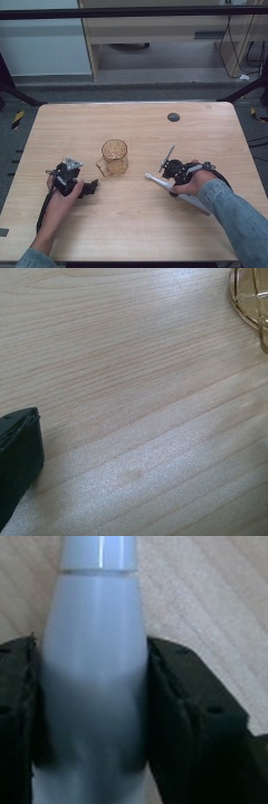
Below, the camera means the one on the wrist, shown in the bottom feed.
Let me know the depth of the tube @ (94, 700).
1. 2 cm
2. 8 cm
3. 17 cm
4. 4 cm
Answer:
2. 8 cm
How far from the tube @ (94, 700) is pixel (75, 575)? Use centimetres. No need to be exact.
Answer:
2 cm
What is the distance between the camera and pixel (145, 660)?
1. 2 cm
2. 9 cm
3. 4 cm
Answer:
2. 9 cm
